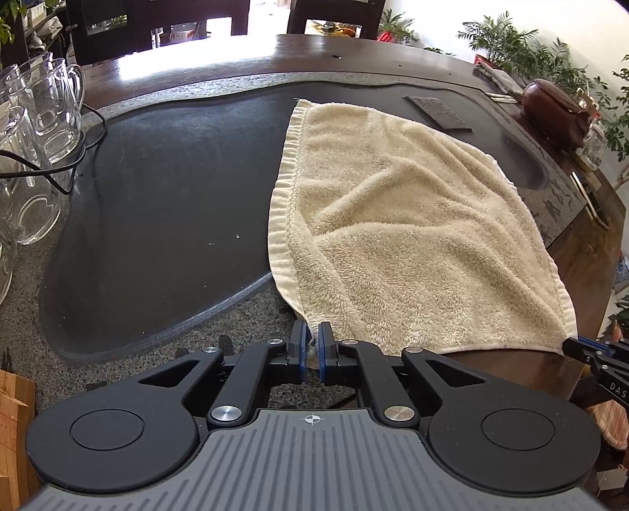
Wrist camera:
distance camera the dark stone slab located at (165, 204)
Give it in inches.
8.4 in
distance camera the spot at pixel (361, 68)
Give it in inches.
17.0 in
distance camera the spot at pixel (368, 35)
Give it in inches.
37.5 in
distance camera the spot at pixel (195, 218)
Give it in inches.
8.3 in
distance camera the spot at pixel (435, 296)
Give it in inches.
7.7 in
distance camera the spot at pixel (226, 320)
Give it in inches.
6.8 in
